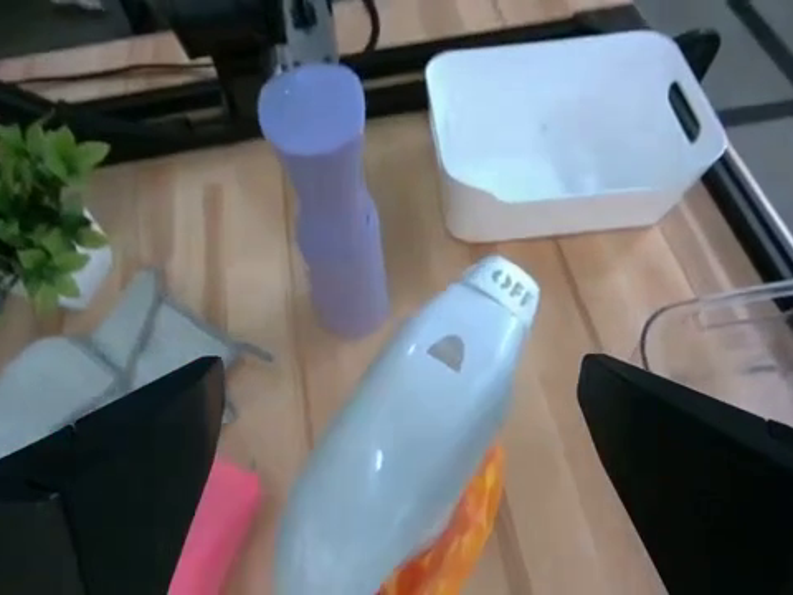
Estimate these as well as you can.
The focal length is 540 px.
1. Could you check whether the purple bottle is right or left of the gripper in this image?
Left
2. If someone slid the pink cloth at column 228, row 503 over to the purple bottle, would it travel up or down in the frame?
Up
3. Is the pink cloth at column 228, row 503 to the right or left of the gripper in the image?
Left
